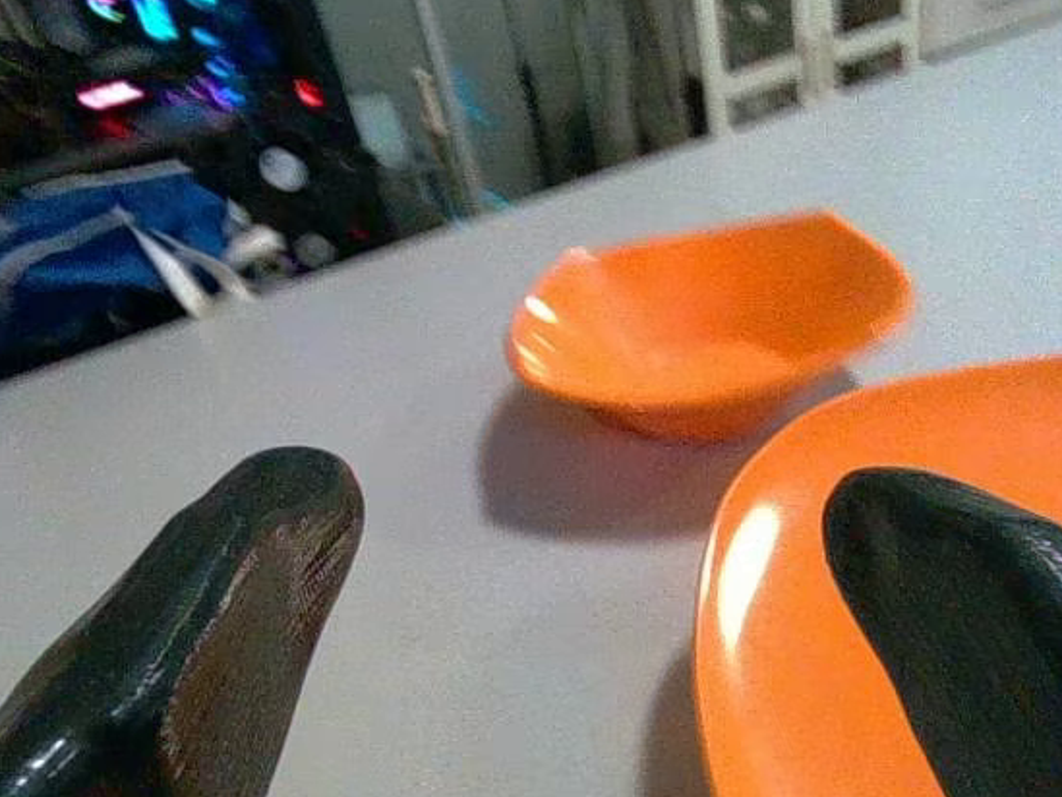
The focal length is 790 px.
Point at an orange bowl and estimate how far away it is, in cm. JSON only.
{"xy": [720, 329], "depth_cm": 40.6}
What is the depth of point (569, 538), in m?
0.308
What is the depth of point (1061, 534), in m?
0.071
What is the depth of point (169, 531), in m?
0.075
